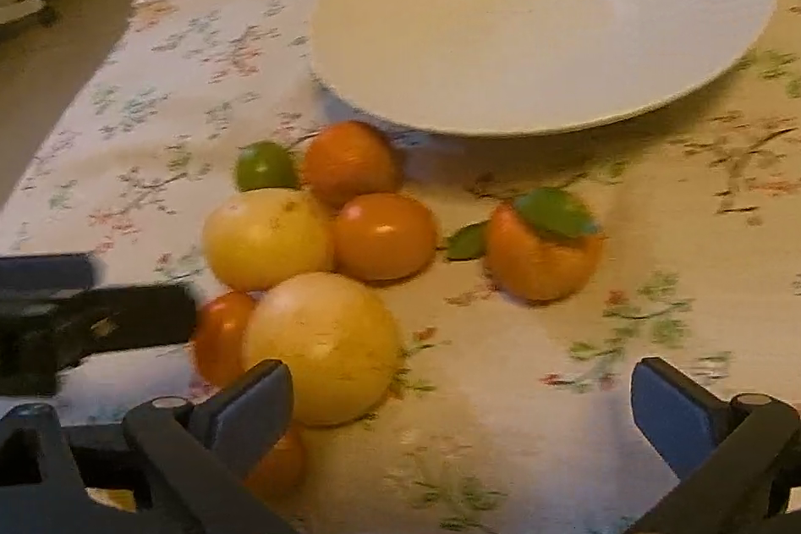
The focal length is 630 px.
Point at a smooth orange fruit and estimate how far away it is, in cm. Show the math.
Location: (384, 233)
Endpoints: (335, 237), (437, 237)
Size in pixels = 437 - 335 = 102 px
Physical size ≈ 3.7 cm
Depth = focal length * physical size / size in pixels = 630 * 3.7 / 102 = 22.9 cm
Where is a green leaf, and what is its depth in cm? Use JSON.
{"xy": [469, 244], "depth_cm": 23.5}
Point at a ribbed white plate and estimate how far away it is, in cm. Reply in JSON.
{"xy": [530, 4], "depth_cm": 30.6}
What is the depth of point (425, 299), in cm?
22.8
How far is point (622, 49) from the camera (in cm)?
26.4
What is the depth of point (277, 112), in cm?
30.0
